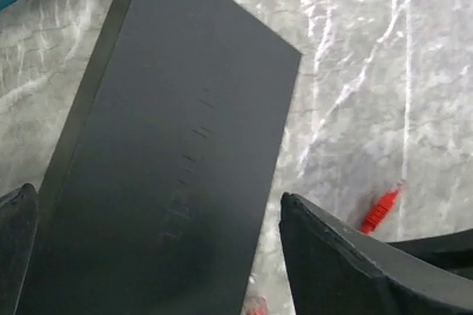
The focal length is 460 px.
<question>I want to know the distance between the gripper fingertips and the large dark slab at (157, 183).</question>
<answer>about 1.5 inches</answer>
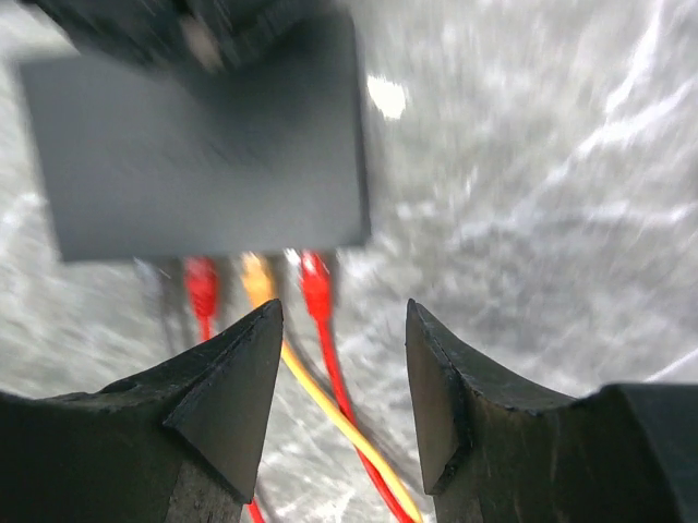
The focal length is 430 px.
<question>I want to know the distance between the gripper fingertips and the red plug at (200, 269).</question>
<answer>about 3.9 inches</answer>
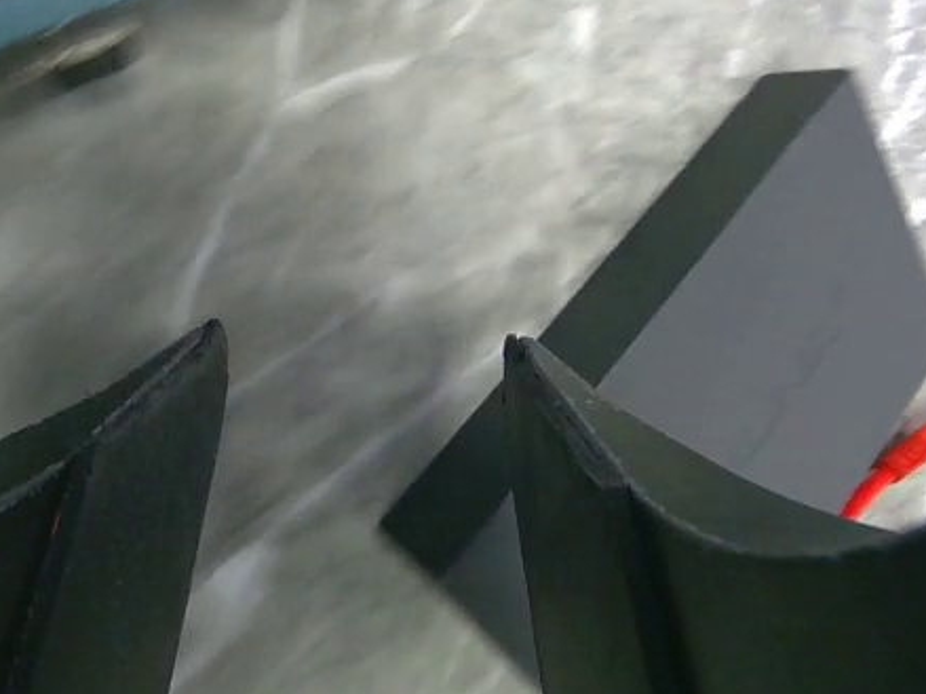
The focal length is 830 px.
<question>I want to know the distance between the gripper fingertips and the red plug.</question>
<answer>about 8.8 inches</answer>
